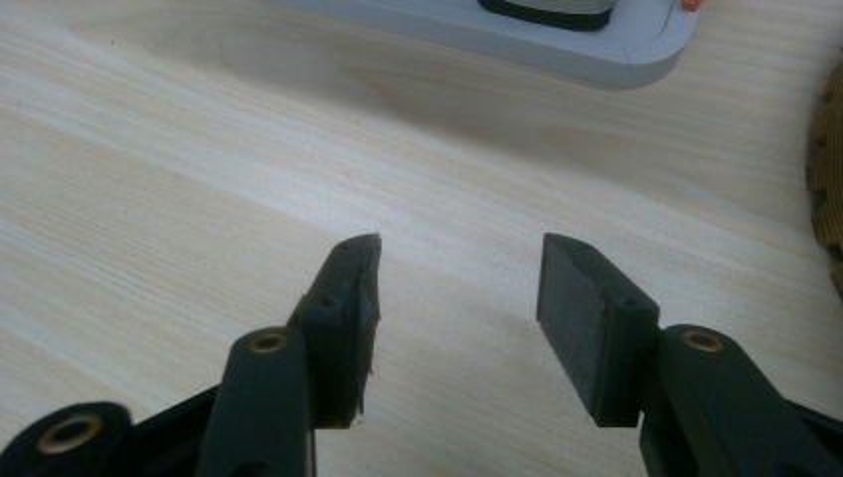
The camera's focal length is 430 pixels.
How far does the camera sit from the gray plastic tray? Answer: 156 millimetres.
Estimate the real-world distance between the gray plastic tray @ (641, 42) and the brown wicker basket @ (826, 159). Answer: 70 millimetres.
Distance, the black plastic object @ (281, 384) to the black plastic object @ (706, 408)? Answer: 67 millimetres.
